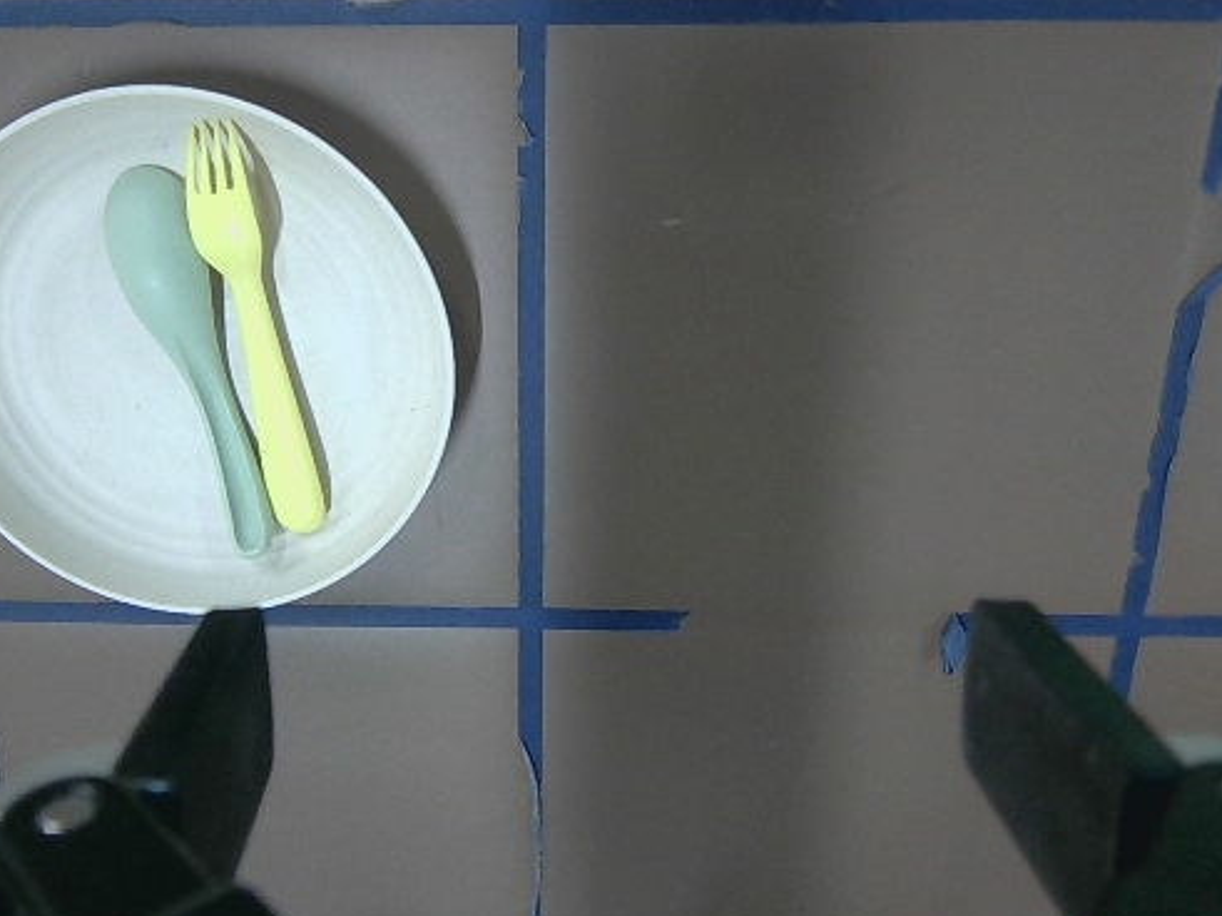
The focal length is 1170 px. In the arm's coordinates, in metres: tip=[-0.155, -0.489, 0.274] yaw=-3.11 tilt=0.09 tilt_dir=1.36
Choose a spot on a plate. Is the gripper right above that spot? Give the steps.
Plate: at (38, 404)
Spot straight below the gripper: (594, 235)
Error right in the image: about -0.211 m
Error up in the image: about -0.060 m
Image right, in the arm's axes = (cos(yaw), sin(yaw)) = (cos(-3.11), sin(-3.11)) = (-1.000, -0.032)
Image up, in the arm's axes = (-sin(yaw), cos(yaw)) = (0.032, -1.000)
Move = error right * image right + error up * image up = -0.211 * (-1.000, -0.032) + (-0.060) * (0.032, -1.000) = (0.209, 0.067) m
New position = tip + move = (-0.155, -0.489) + (0.209, 0.067) = (0.054, -0.422) m
Distance to move = sqrt(0.209^2 + 0.067^2) = 0.219 m
Lined up (within 0.02 m)? 0.219 >= 0.02, so no
